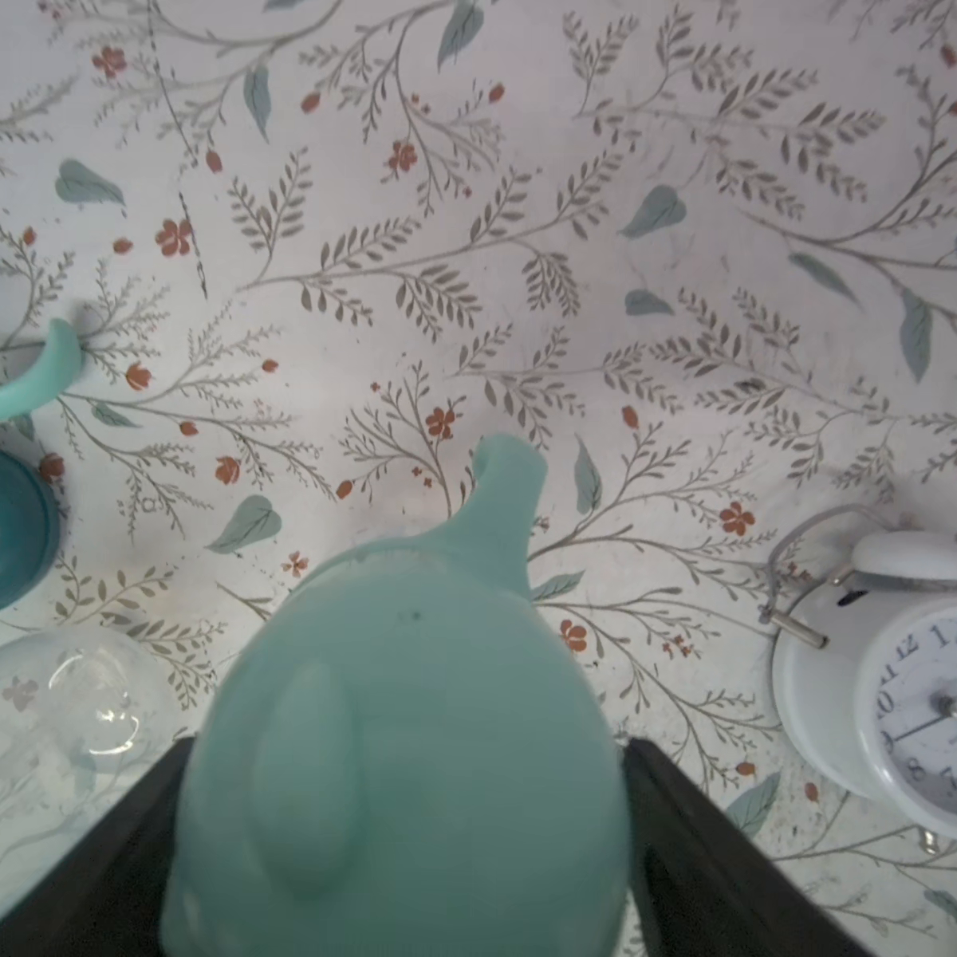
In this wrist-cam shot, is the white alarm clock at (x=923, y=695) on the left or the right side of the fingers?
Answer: right
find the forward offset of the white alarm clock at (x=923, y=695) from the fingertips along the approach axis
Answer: about 8.6 centimeters
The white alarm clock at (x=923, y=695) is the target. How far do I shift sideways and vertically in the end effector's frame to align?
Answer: right by 19.3 centimeters, down by 7.6 centimeters
